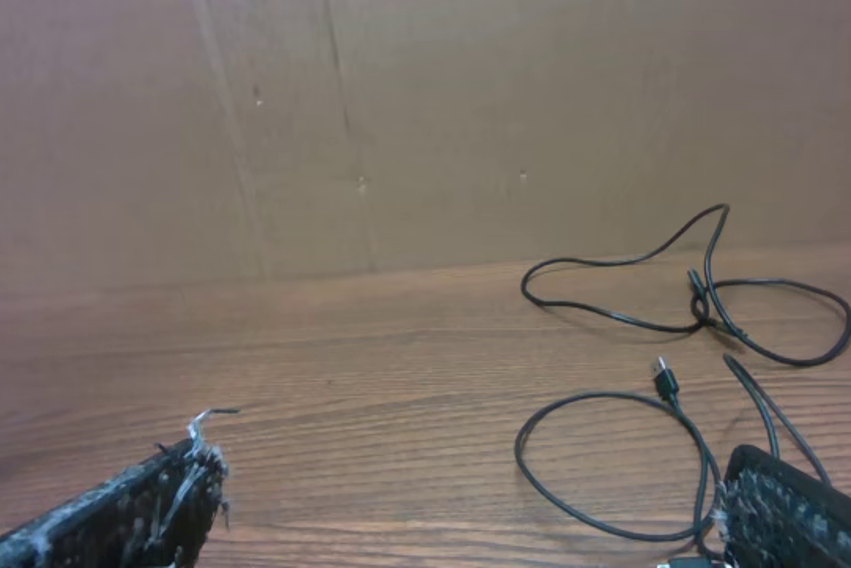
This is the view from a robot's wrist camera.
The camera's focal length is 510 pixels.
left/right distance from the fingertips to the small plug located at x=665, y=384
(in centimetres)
13.6 centimeters to the right
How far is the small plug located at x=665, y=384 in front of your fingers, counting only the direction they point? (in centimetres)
24.0 centimeters
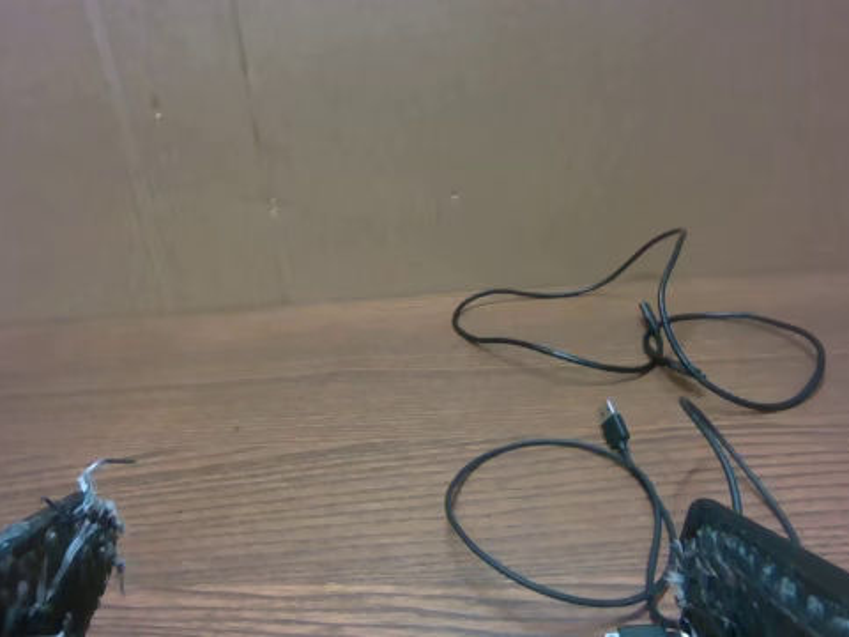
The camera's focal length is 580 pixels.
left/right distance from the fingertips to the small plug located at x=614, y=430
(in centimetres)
13.7 centimeters to the right
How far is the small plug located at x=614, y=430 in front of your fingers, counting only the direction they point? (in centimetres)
24.0 centimeters
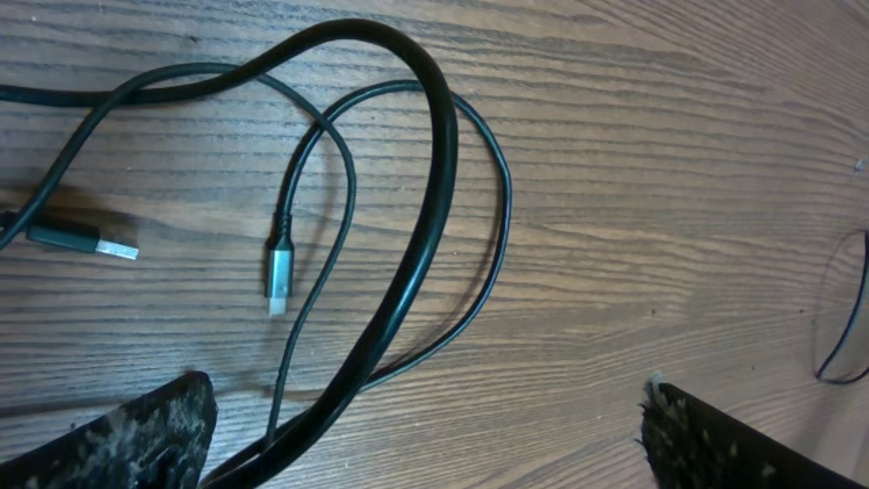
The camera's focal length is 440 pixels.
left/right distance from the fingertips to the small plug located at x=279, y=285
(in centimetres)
6.6 centimeters to the left
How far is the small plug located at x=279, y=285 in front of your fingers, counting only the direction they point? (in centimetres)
9.0 centimeters
